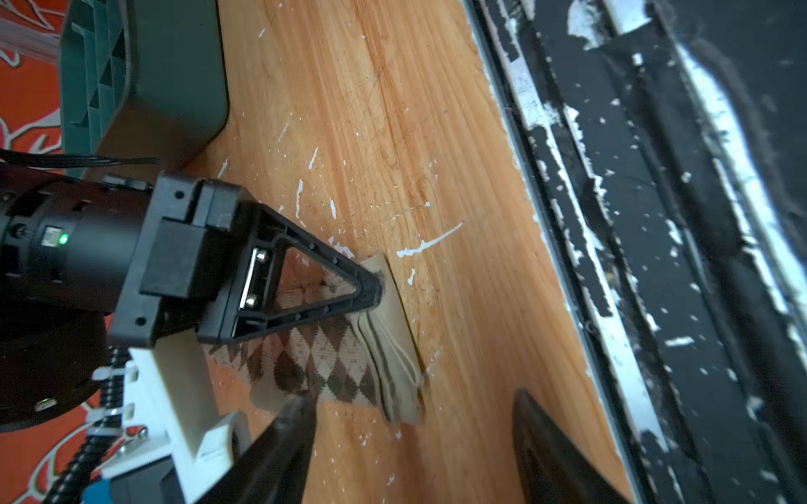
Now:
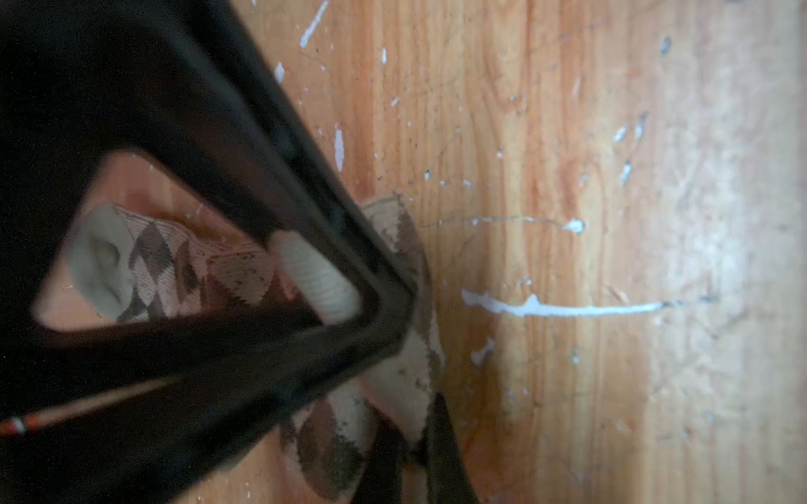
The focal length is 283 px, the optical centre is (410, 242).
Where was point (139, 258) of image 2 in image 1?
hidden
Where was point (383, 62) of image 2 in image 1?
[344, 165]
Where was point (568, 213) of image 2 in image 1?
[423, 200]
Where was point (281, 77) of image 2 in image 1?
[302, 185]
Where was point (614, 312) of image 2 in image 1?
[449, 233]
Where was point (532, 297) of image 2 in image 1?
[422, 241]
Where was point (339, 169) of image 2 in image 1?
[335, 218]
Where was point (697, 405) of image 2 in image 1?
[486, 257]
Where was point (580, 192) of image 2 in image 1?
[425, 190]
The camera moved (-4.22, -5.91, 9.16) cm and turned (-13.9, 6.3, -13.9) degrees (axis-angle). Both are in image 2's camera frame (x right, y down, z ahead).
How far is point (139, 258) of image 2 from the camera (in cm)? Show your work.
In image 1: hidden, so can't triangulate
Depth by eye: about 18.0 cm
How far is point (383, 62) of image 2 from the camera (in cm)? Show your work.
In image 1: (344, 165)
Lens distortion: small, but non-square pixels can throw off triangulation
Depth by eye: about 9.9 cm
